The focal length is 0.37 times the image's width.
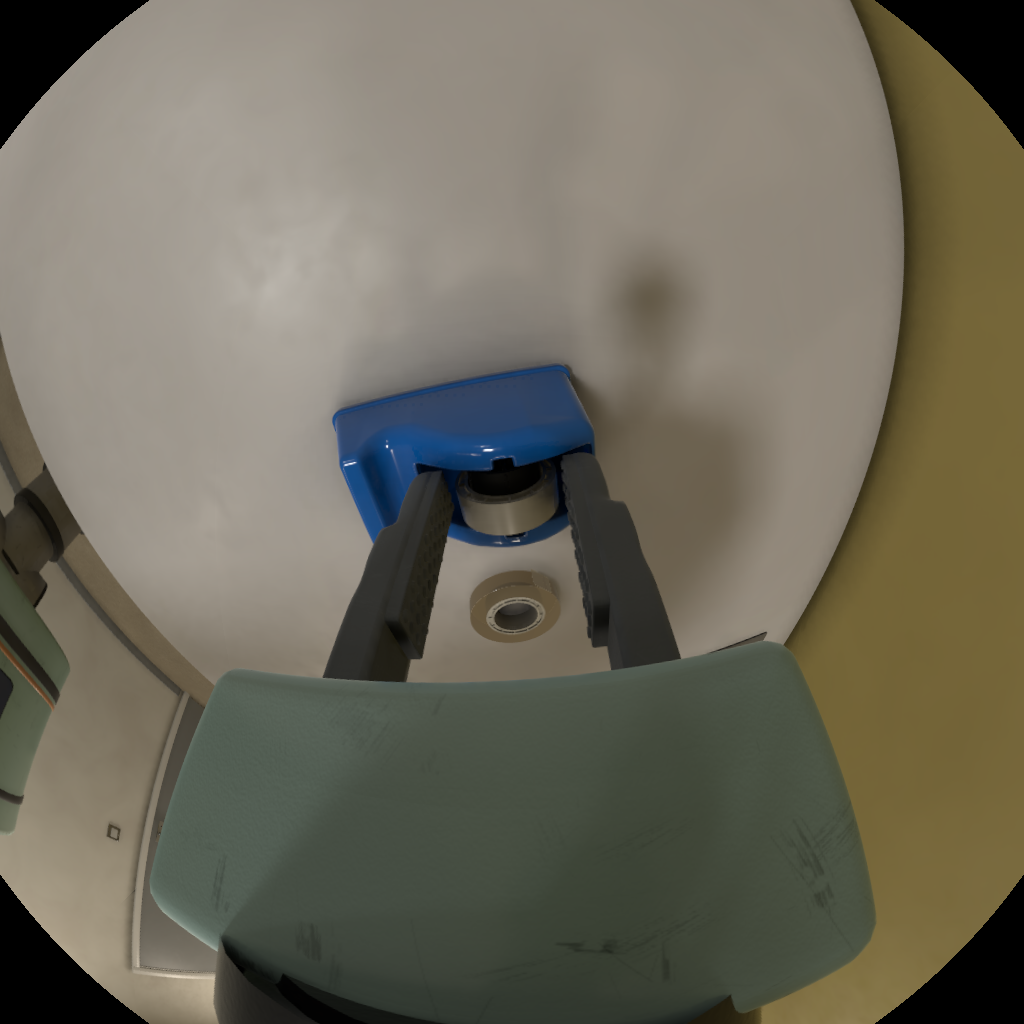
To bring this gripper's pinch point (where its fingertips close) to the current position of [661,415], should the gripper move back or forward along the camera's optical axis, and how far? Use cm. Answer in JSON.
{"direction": "forward", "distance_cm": 2.9}

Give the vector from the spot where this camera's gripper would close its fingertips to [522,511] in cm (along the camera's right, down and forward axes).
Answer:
(0.5, 1.7, -1.9)

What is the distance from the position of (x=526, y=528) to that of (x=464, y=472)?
1.25 inches

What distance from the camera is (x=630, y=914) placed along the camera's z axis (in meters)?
0.018

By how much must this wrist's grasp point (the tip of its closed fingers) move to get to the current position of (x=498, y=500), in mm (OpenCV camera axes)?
(-2, 14, -18)

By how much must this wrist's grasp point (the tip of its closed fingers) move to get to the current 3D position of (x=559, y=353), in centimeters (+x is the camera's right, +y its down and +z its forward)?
(2.1, -4.7, 0.9)

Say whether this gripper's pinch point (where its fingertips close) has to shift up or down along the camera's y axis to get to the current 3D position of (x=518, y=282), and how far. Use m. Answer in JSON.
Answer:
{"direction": "up", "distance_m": 0.069}

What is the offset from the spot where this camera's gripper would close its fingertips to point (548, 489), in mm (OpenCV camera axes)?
(13, 10, -16)

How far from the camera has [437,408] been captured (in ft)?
0.417

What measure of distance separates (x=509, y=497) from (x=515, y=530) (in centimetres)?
1.1

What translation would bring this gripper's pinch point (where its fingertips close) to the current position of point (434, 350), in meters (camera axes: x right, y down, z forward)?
(-0.028, -0.046, 0.003)

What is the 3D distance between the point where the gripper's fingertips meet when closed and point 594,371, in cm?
5.7

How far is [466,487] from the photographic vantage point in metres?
0.123

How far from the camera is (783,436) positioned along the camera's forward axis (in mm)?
176

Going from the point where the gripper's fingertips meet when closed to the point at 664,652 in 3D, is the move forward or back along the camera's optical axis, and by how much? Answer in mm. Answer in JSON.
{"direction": "back", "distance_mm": 78}

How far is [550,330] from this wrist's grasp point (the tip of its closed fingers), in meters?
0.057

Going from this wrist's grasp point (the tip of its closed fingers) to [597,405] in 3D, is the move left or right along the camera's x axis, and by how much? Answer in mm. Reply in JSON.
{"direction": "right", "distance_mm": 39}

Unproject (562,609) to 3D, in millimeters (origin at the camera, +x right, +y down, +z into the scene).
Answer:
(32, 62, 233)

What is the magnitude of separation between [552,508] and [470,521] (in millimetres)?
27

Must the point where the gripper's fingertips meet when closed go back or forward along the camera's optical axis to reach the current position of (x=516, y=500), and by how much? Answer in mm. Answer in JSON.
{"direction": "back", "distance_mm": 21}
